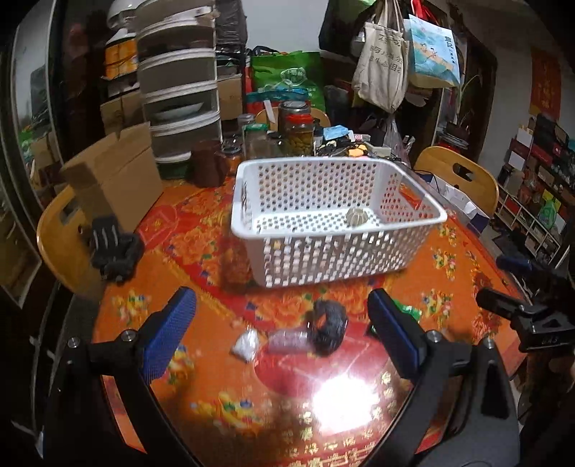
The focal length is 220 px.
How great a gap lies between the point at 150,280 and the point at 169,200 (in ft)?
0.863

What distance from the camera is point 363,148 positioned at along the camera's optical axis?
0.711 m

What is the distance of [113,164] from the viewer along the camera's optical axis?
329 millimetres

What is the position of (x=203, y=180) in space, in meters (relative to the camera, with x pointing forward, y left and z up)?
(0.552, 0.206, 0.122)

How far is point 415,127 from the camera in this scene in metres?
0.951

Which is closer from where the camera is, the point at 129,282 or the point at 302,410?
the point at 302,410

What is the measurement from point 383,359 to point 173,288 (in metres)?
0.332

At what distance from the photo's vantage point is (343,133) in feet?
2.291

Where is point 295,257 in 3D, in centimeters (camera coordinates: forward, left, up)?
(26.4, -1.7, -3.7)

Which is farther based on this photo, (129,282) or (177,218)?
(177,218)

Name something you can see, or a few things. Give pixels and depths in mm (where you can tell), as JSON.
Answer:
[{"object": "black clamp stand", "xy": [111, 248], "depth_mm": 303}, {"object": "cardboard box", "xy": [115, 180], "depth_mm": 343}, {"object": "wooden chair", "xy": [58, 237]}, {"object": "small white packet", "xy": [246, 345], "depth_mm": 233}, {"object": "white perforated basket", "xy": [334, 216], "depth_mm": 450}, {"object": "purplish soft roll", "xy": [288, 341], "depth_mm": 249}]

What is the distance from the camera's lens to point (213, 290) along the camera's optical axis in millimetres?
322

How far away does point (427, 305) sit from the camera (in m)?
0.288

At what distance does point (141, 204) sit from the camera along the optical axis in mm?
444

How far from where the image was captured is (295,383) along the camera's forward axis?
21.7cm

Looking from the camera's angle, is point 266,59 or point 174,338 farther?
point 266,59

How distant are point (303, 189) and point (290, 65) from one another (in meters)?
0.889

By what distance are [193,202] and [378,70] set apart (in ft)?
2.887
